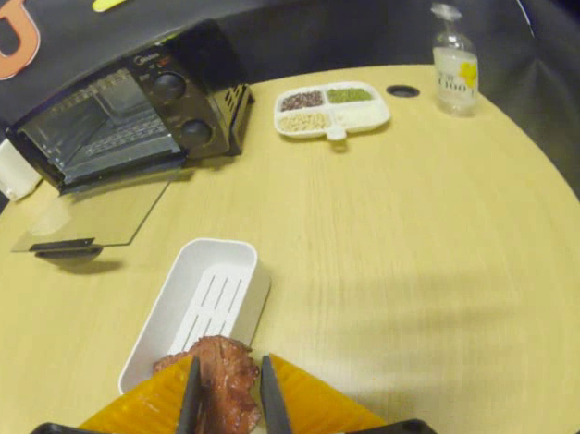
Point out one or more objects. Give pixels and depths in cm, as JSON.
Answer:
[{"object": "round light-wood table", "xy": [419, 276], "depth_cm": 21.7}, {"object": "white rectangular tray", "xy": [239, 262], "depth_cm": 24.2}]

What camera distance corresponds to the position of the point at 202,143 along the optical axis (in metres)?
0.338

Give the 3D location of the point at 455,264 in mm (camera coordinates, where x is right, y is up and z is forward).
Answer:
(140, -40, 217)

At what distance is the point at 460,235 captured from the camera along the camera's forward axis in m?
0.237

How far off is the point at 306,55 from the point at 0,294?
2.719ft

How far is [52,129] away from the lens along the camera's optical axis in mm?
381

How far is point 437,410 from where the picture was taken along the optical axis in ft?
0.436

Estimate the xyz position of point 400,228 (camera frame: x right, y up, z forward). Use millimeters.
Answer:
(100, -10, 257)

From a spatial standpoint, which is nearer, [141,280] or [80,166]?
[141,280]

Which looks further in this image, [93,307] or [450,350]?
[93,307]

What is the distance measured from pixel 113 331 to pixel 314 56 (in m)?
0.702

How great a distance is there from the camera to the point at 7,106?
1.755 feet

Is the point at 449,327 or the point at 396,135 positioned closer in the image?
the point at 449,327

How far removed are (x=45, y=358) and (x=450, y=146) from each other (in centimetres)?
56.1

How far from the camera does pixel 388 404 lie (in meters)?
0.146

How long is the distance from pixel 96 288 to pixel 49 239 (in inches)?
8.28

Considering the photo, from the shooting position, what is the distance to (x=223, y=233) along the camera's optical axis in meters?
0.297

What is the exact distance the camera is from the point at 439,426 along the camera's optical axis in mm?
123
